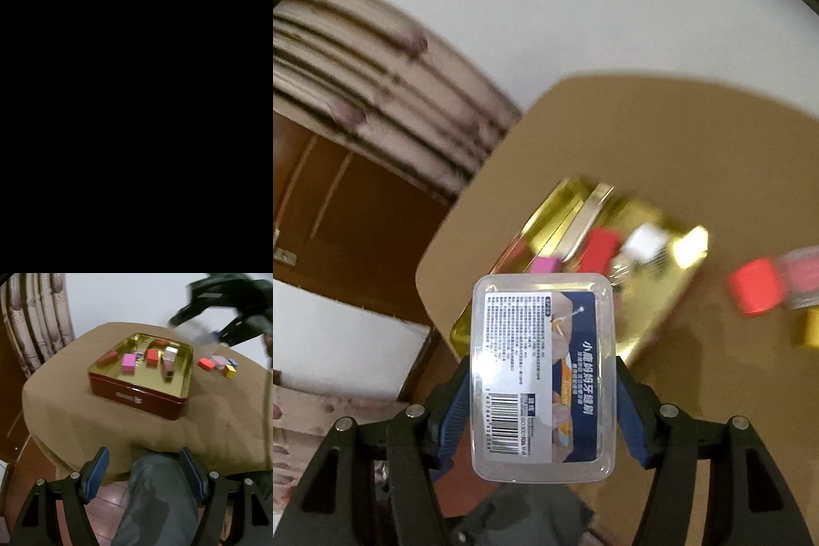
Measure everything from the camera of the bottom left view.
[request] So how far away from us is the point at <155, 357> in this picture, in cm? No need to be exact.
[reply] 29
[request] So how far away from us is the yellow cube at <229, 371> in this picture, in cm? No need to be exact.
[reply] 28
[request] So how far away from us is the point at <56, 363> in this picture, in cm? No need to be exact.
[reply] 31
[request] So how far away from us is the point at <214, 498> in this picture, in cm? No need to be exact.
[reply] 5
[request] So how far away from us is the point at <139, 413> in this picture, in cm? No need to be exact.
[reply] 21
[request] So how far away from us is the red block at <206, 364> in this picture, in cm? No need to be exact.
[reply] 30
